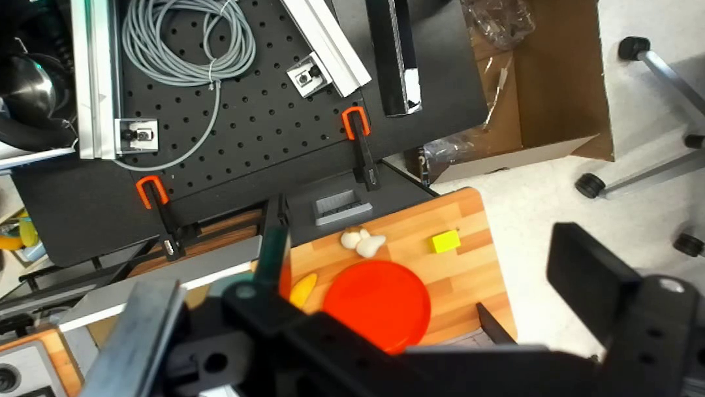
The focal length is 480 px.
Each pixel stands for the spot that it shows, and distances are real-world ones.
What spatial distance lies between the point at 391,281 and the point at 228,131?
37.9 centimetres

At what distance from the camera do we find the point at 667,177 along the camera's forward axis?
53.01 inches

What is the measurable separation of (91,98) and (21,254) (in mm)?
878

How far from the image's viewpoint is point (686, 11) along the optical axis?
4.579 ft

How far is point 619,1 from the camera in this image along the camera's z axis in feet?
4.493

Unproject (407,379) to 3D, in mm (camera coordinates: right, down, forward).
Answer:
(9, 29, 79)

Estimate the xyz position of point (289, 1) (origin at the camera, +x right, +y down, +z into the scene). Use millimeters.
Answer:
(-67, -208, 499)

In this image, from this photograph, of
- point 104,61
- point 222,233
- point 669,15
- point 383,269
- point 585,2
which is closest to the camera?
point 104,61

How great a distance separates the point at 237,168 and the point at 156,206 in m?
0.104

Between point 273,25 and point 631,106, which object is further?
point 631,106

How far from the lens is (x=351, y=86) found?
21.01 inches

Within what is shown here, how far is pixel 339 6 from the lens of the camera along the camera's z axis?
0.536 m

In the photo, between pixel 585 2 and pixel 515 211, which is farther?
pixel 515 211

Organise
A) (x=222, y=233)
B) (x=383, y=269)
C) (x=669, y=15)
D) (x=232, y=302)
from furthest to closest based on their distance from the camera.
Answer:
1. (x=669, y=15)
2. (x=222, y=233)
3. (x=383, y=269)
4. (x=232, y=302)

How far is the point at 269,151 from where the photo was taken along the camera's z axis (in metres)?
0.560

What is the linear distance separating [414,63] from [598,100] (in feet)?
1.796

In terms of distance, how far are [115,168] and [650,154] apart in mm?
1481

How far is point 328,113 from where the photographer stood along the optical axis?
55.7cm

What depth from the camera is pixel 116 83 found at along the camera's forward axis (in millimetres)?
516

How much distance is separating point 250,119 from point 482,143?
775 mm

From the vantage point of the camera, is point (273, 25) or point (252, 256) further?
point (252, 256)

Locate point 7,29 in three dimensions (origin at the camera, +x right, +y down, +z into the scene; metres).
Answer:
(-0.360, -0.176, 0.487)

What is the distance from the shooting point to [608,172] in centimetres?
146.2
